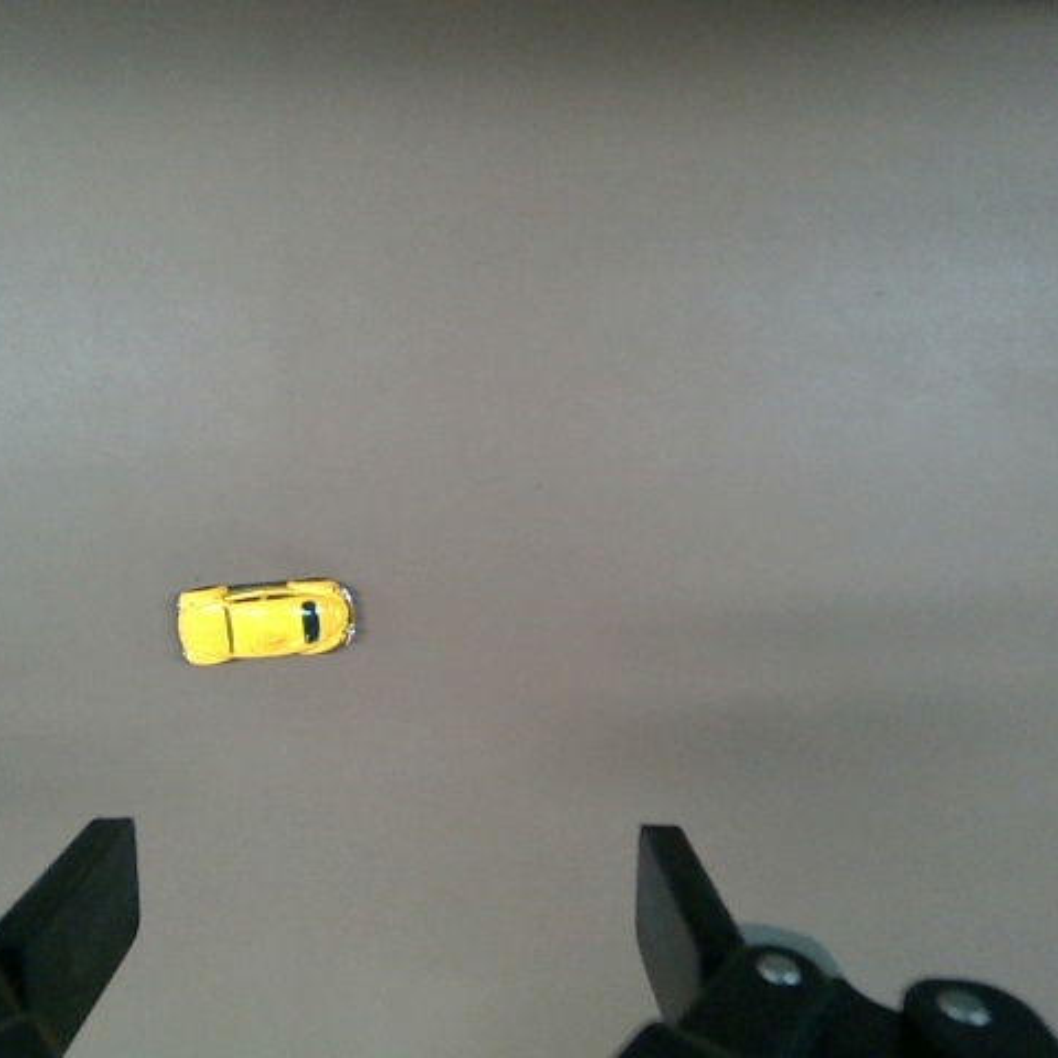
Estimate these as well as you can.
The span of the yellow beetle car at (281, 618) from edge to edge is 43 millimeters.
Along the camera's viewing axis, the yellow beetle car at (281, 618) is 511 millimeters out.
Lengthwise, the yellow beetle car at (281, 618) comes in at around 106 millimeters.
